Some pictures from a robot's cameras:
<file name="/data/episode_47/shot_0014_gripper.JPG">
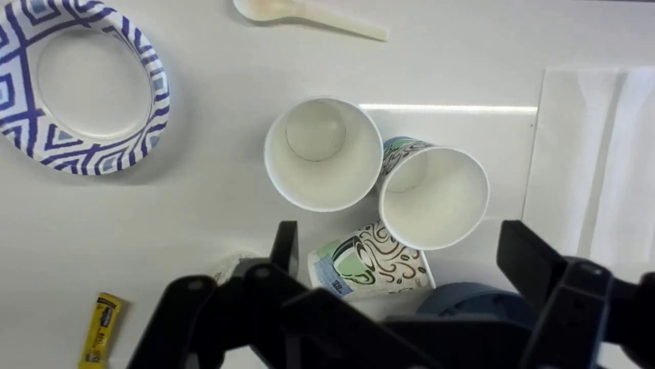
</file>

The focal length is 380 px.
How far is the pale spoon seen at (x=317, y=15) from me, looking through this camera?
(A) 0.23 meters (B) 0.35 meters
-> (B) 0.35 meters
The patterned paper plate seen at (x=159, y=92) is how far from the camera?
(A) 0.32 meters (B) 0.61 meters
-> (A) 0.32 meters
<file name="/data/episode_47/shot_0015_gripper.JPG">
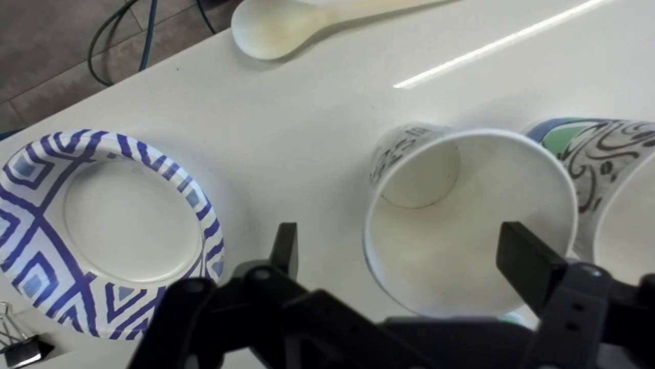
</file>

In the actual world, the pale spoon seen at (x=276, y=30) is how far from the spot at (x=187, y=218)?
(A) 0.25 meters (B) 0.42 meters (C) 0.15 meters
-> (C) 0.15 meters
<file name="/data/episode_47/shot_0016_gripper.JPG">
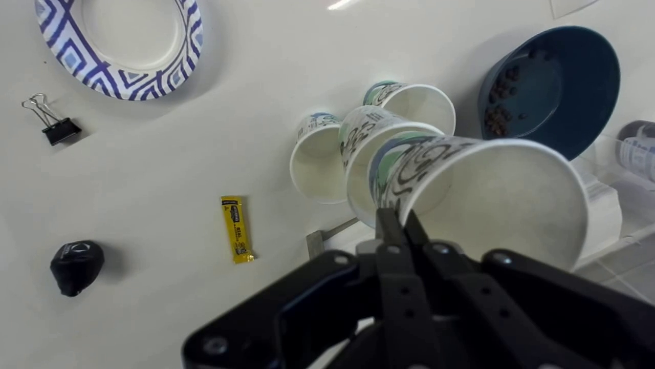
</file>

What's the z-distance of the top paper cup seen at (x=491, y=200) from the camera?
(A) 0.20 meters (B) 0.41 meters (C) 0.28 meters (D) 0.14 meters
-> (A) 0.20 meters
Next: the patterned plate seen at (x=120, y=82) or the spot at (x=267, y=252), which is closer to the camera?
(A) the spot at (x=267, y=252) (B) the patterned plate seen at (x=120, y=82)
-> (B) the patterned plate seen at (x=120, y=82)
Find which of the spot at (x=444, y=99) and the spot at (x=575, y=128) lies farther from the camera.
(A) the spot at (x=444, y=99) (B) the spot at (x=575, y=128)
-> (B) the spot at (x=575, y=128)
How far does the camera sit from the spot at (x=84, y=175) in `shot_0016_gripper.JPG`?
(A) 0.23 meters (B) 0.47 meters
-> (B) 0.47 meters
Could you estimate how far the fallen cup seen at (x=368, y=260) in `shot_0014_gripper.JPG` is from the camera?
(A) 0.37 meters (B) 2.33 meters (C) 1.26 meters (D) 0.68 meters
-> (A) 0.37 meters
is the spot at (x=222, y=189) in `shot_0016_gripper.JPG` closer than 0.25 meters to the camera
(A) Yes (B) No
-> (B) No
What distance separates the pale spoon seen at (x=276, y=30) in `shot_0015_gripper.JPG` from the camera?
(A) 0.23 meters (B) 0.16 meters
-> (A) 0.23 meters
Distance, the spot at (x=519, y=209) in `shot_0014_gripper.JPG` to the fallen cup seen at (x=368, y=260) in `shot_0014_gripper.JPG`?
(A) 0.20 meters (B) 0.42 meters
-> (A) 0.20 meters
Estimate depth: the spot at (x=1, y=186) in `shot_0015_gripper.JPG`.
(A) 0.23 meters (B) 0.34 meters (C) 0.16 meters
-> (A) 0.23 meters
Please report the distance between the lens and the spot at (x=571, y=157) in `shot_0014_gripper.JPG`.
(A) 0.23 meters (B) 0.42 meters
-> (B) 0.42 meters
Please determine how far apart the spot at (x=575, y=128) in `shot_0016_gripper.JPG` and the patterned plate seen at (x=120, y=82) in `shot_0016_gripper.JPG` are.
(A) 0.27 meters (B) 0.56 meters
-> (B) 0.56 meters
